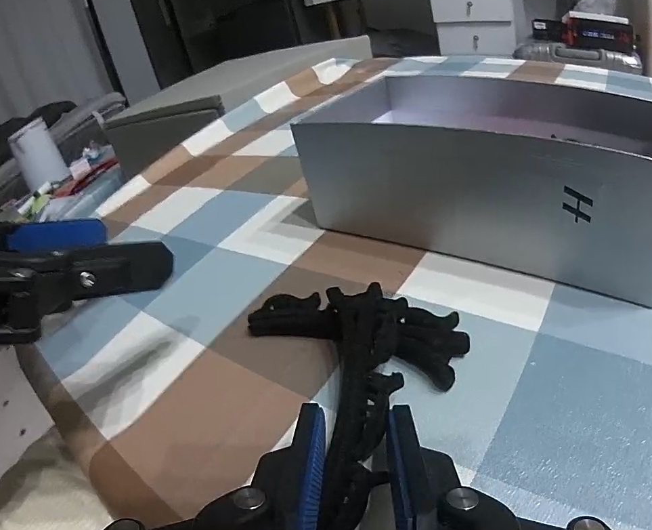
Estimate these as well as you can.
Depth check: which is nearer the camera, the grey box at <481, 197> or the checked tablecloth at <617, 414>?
checked tablecloth
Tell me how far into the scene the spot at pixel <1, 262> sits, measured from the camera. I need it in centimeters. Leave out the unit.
10.4
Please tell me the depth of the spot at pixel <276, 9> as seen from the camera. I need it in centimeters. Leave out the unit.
178.8
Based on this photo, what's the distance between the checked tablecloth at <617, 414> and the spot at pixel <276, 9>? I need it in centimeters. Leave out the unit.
216.9
